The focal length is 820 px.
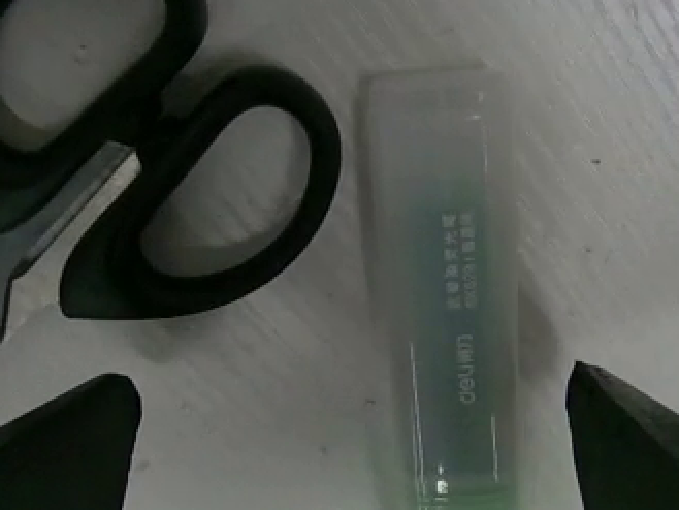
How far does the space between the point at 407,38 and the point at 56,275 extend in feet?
0.25

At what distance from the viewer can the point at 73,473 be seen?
120 mm

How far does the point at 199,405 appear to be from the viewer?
6.45 inches

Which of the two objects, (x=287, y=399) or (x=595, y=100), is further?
(x=287, y=399)

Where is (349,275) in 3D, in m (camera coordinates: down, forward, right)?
(0.004, 0.149, 0.002)

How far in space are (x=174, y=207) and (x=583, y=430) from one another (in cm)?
8.1

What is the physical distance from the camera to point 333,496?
0.17 m

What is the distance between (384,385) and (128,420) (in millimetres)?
48

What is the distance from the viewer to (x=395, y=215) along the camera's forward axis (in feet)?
0.46

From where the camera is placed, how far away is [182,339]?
15.7 cm

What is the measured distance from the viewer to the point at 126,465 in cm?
14.6

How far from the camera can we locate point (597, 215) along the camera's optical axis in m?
0.14

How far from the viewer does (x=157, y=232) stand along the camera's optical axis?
0.482 ft

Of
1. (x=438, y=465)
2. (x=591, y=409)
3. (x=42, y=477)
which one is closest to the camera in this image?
(x=42, y=477)

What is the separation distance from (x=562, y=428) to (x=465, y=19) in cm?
8.3

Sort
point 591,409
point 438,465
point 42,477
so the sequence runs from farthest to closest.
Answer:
point 438,465 > point 591,409 > point 42,477

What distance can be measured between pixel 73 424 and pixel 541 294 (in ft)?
0.27

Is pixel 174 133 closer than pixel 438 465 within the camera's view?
Yes

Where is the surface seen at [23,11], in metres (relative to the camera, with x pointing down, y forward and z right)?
(-0.038, 0.131, -0.049)

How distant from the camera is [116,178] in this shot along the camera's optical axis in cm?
13.9

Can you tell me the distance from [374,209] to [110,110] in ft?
0.15

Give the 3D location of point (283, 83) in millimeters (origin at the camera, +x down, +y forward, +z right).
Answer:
(-27, 129, -9)

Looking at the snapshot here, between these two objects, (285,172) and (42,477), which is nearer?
(42,477)
